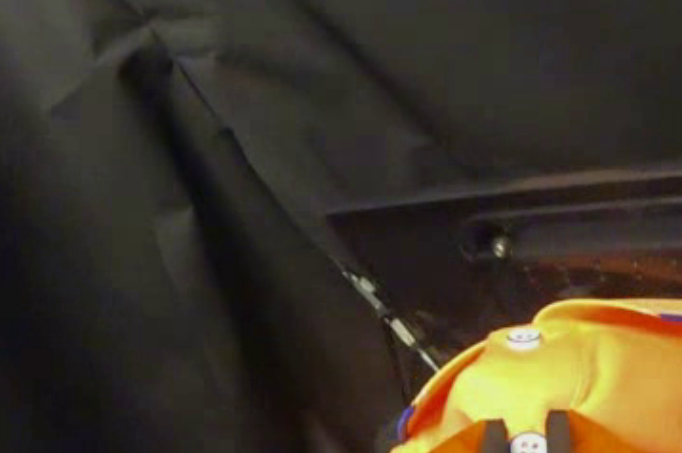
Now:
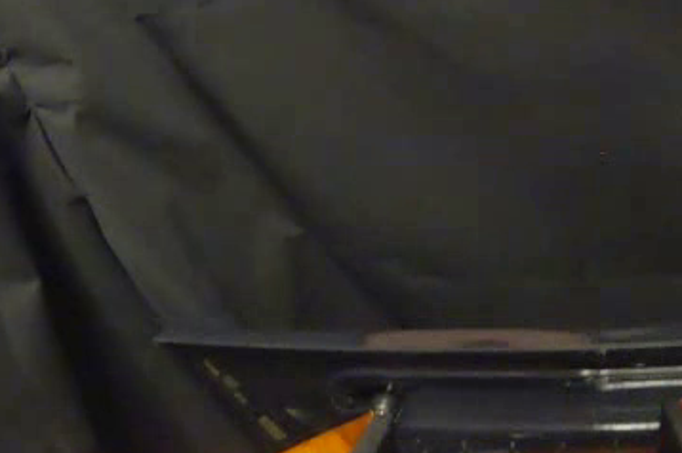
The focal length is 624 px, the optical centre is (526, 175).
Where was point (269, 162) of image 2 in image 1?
[394, 81]
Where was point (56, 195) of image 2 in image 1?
[201, 128]
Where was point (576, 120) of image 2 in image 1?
[659, 22]
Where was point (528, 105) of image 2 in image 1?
[616, 12]
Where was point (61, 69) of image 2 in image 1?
[198, 20]
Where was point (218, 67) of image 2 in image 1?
[339, 2]
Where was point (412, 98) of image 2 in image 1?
[515, 13]
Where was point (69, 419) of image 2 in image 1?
[221, 329]
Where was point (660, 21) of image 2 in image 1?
out of view
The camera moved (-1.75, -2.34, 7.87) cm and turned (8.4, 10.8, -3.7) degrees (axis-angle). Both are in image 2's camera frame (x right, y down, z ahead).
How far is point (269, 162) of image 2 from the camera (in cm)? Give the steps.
In image 1: (394, 81)
Lens distortion: too large to triangulate
Depth: about 61.2 cm
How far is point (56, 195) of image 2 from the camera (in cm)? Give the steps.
In image 1: (201, 128)
Lens distortion: too large to triangulate
Depth: about 51.7 cm
